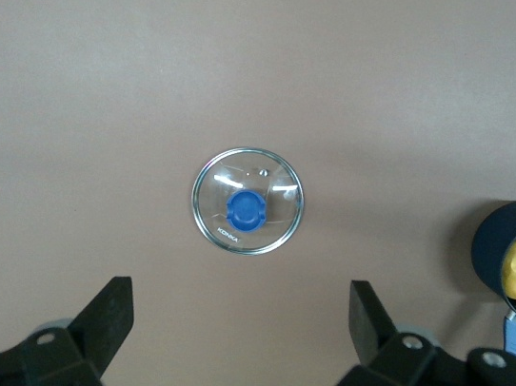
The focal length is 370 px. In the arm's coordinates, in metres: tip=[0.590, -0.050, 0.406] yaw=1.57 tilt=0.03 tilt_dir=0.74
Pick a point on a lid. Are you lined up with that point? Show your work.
Lid: pixel (247, 202)
Where the gripper would land: (253, 173)
Offset right in the picture ≈ -0.009 m
Offset up in the picture ≈ -0.032 m
Picture right, in the arm's axes = (cos(yaw), sin(yaw)) = (cos(1.57), sin(1.57)) = (0.001, 1.000)
Picture up, in the arm's axes = (-sin(yaw), cos(yaw)) = (-1.000, 0.001)
Move = offset right × picture right + offset up × picture up = -0.009 × (0.001, 1.000) + (-0.032) × (-1.000, 0.001) = (0.032, -0.009) m
Target = tip + move = (0.590, -0.050) + (0.032, -0.009) = (0.622, -0.059) m
Length of the move = √(0.032² + (-0.009)²) = 0.033 m
Lined up (within 0.02 m)? 0.033 ≥ 0.02, so no
